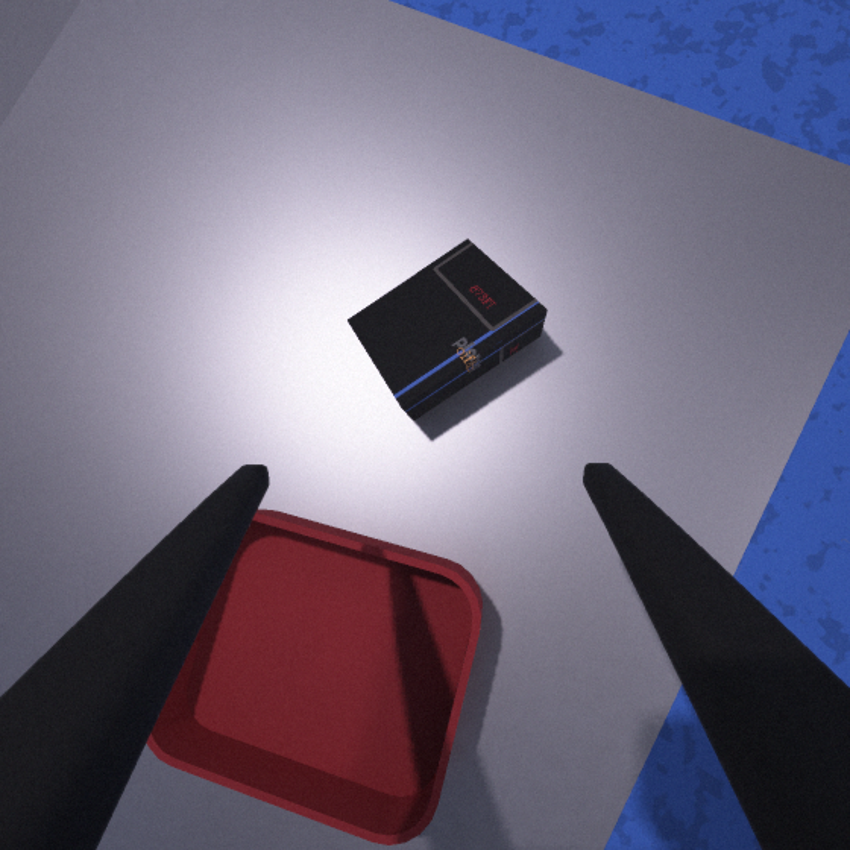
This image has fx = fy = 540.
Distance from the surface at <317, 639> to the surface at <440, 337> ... 5 inches
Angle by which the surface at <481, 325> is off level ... 29 deg
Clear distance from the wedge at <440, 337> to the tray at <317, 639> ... 2 inches
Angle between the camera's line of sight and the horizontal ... 78 deg
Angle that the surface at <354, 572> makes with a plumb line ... 90 deg
